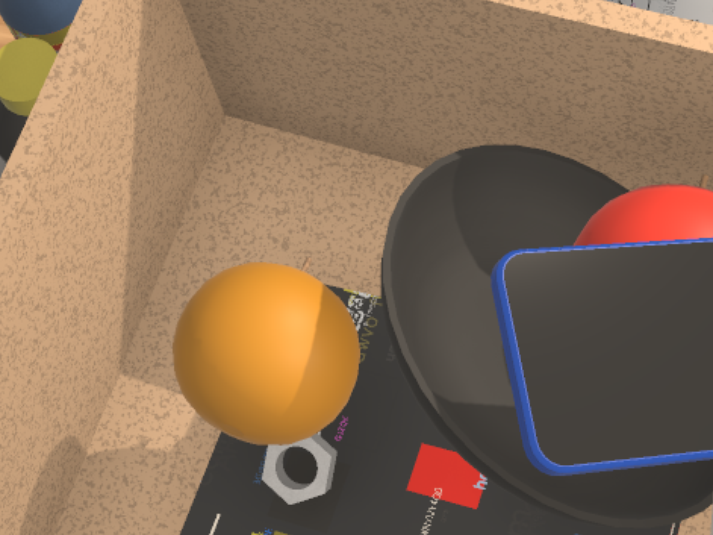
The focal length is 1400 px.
The phone near (700,347) vs the nut near (292,488): is the first one farther from the camera? Answer yes or no. -> No
What's the distance from my viewpoint to the point at (358,487) (inches)? Leave out the unit. -> 22.2
Check if the point at (379,238) is closer to camera than the point at (91,117). Answer yes or no. -> No
Is the point at (199,278) nearer to the point the photo was taken from than the point at (638,212)? Answer yes or no. -> No
Determine the distance from the nut near (292,488) to the phone near (700,347). Measure in inches. Leave out the unit. -> 6.9
Where along the depth axis is the point at (259,331), counting from the camera (inches)? Leave out the unit. -> 19.9
Could you estimate how far the point at (268,275) is from the camera (inches)? Leave out the unit. -> 20.5
